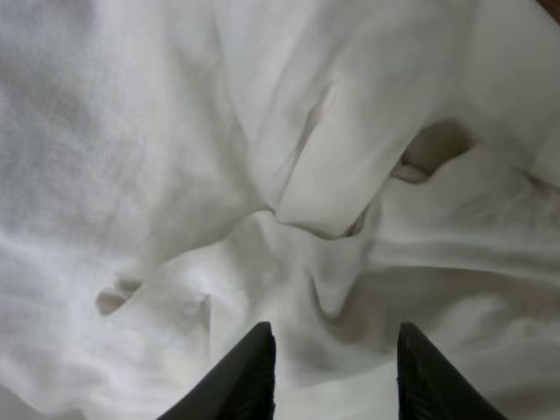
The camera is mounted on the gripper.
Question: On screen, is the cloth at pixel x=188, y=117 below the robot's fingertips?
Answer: no

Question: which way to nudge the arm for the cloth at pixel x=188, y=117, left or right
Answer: left

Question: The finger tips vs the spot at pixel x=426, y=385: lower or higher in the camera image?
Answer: higher

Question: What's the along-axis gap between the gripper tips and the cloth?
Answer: 0.035 m

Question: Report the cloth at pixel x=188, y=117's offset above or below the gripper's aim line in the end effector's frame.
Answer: up 0.046 m

